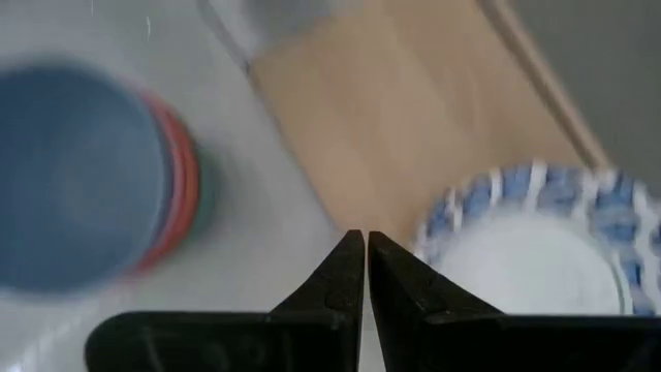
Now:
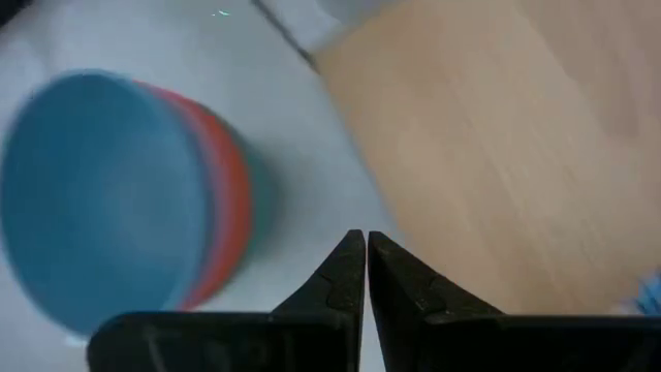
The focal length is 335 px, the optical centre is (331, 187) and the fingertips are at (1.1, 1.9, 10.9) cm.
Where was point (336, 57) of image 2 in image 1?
[269, 68]
